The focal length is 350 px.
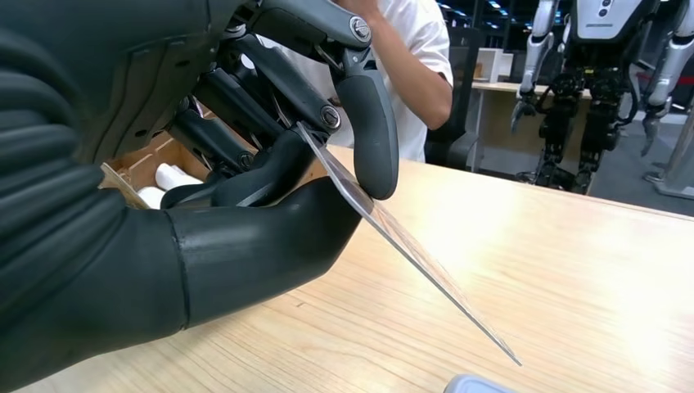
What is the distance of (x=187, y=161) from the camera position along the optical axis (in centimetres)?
30.1

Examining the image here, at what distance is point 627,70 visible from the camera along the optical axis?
62.42 inches

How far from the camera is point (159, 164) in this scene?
286 millimetres

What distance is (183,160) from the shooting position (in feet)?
0.991

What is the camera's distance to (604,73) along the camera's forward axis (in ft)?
5.302
